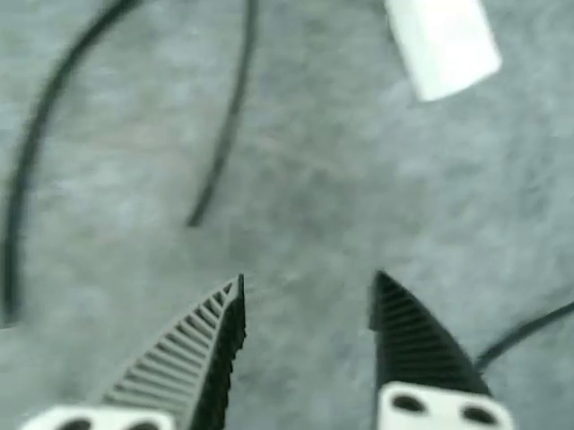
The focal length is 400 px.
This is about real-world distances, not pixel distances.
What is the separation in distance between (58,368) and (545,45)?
253 millimetres

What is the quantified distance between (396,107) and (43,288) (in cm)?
15.5

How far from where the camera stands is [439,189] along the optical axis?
0.181m

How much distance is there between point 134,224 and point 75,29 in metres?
0.074

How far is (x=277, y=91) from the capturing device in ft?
0.539

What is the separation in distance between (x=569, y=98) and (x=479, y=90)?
0.053m

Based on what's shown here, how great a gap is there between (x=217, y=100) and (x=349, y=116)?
0.055 metres

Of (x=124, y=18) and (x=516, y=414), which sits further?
(x=516, y=414)

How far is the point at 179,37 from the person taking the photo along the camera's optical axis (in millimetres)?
156

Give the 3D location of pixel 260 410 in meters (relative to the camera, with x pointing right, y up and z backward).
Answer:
(-0.010, -0.077, -0.160)

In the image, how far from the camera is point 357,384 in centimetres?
17.0

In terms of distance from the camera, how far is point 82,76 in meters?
0.147

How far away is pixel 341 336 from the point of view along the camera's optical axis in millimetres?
169

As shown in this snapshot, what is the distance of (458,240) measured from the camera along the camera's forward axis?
0.184 meters

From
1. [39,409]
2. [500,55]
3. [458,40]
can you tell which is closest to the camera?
[39,409]

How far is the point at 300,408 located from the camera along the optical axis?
6.45 inches

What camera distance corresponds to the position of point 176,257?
0.502 feet

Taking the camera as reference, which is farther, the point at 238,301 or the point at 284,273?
the point at 284,273

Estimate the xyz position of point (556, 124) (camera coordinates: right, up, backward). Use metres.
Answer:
(0.132, 0.043, -0.198)

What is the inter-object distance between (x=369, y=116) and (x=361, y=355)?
0.102 m

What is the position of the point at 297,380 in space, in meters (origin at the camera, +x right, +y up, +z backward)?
(0.005, -0.067, -0.164)

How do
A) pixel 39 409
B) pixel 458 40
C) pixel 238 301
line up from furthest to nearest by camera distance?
pixel 458 40, pixel 39 409, pixel 238 301

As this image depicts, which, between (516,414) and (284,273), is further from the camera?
(516,414)
